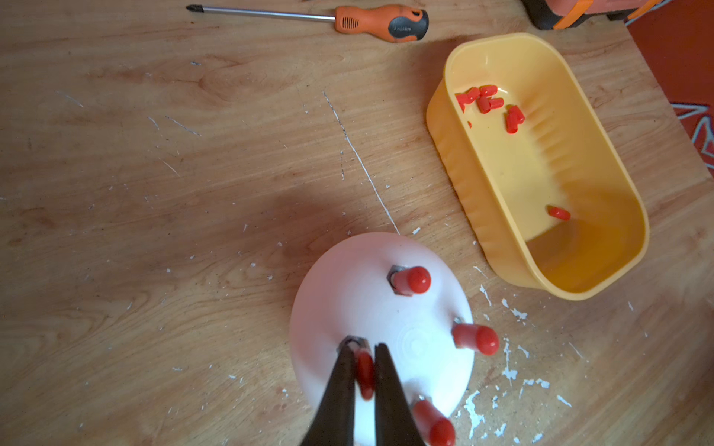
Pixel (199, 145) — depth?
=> 22.9 centimetres
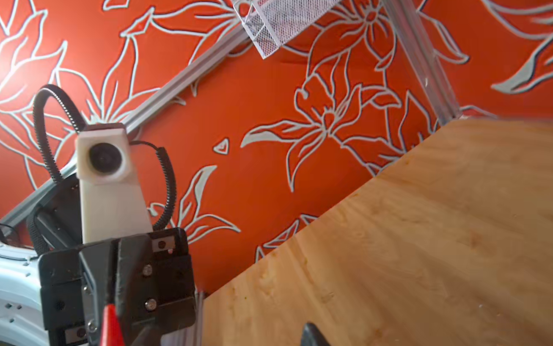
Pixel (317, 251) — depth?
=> 59.8 centimetres
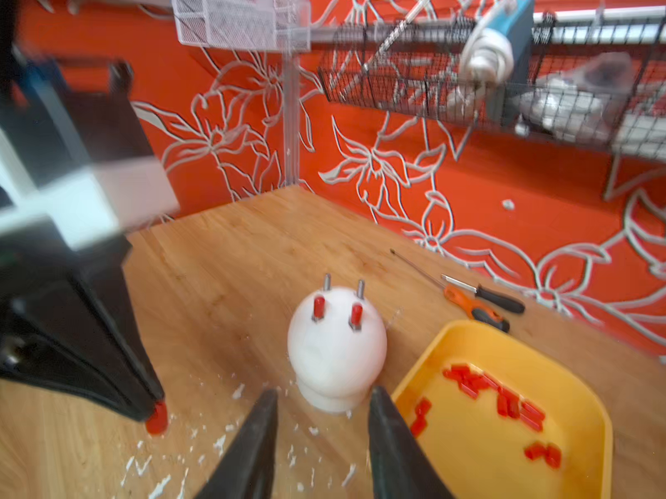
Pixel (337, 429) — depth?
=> 32.1 centimetres
